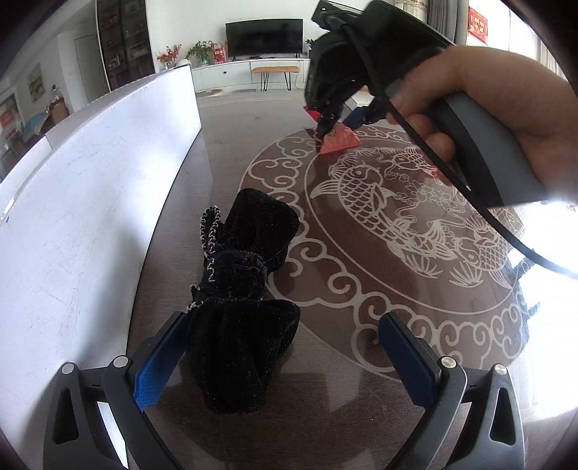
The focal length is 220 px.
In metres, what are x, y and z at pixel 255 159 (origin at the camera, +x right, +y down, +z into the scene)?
(-0.027, -0.089, 0.205)

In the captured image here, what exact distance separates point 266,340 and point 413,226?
14.5 cm

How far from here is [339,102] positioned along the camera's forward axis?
157 mm

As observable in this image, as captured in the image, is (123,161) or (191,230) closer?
(123,161)

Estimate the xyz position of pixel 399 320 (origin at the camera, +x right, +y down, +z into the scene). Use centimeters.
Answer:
(5.4, 3.3, 9.1)

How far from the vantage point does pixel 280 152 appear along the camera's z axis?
213 millimetres

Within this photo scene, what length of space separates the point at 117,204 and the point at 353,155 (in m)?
0.22

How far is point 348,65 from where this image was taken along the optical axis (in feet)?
0.35

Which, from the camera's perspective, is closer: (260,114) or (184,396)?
(184,396)

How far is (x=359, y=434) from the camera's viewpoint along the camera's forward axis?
77 millimetres

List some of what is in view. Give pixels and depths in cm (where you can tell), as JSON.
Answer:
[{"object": "white board", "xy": [90, 187]}, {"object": "black velvet pouch", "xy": [241, 304], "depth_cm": 7.9}, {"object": "red packet", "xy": [340, 142], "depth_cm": 21.4}]

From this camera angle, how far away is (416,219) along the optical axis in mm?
159

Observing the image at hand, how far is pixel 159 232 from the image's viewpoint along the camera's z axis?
0.15 meters

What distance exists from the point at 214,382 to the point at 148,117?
0.18 meters

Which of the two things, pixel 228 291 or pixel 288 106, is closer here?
pixel 228 291

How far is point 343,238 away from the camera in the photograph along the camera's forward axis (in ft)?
0.48

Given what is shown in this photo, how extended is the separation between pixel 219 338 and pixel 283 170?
161mm

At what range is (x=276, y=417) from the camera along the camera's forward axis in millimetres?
85
